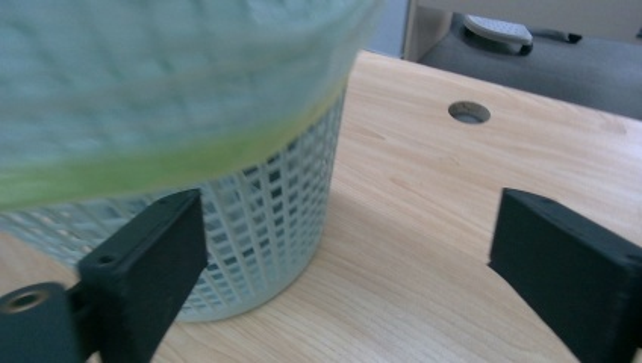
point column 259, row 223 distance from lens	165 millimetres
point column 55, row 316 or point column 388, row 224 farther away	point column 388, row 224
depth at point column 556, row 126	377 millimetres
